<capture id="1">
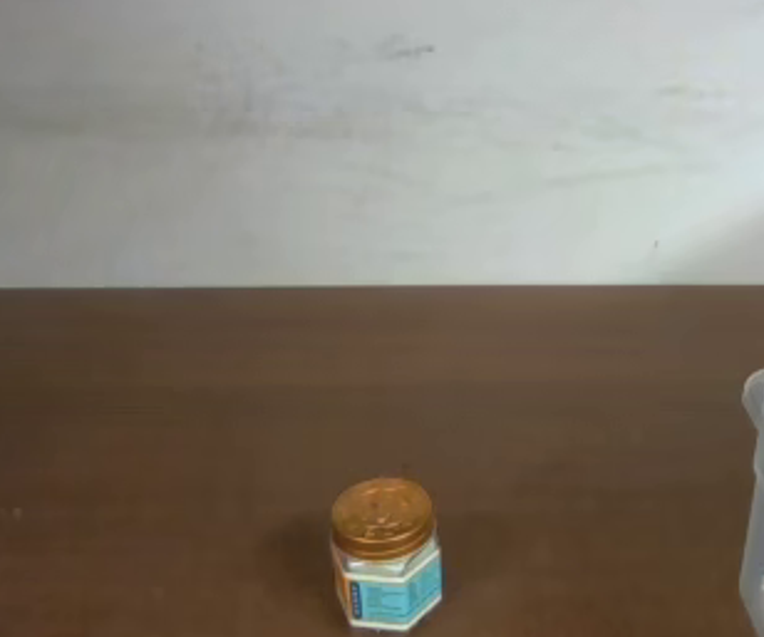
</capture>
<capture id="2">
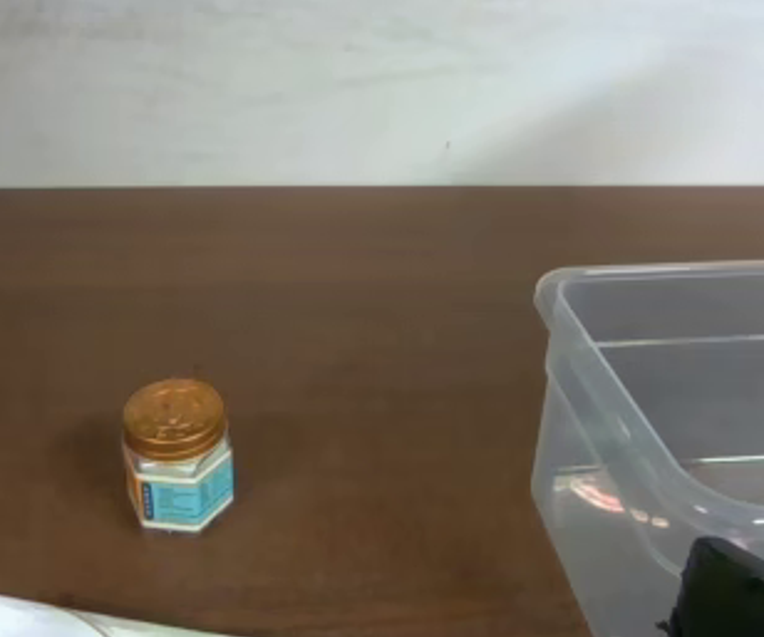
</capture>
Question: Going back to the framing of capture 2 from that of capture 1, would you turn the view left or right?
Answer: right

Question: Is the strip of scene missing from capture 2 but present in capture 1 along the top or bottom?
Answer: top

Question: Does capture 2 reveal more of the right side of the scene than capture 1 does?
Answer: yes

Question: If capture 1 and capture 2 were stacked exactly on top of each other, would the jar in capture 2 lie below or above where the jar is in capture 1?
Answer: above

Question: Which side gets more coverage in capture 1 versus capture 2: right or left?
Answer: left

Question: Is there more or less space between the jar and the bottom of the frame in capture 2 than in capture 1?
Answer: more

